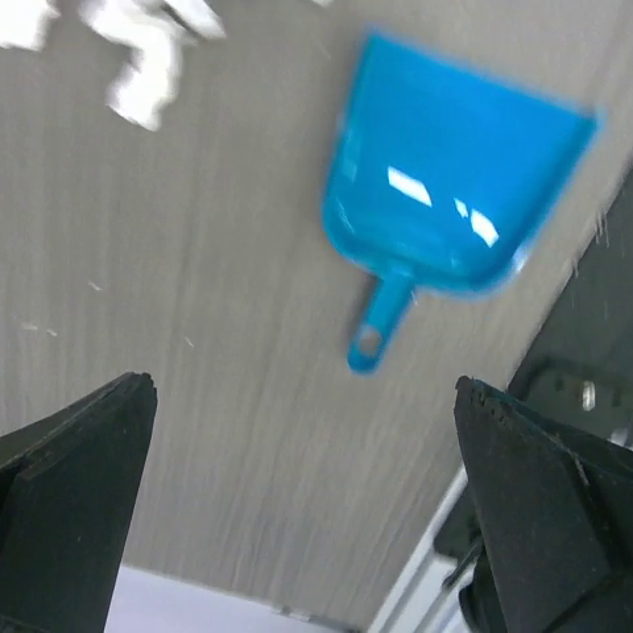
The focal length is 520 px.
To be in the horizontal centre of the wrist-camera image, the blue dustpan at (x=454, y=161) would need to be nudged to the left.
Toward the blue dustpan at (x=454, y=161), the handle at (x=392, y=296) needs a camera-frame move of 3.1 centimetres to the right, 7.3 centimetres up and 2.4 centimetres back.
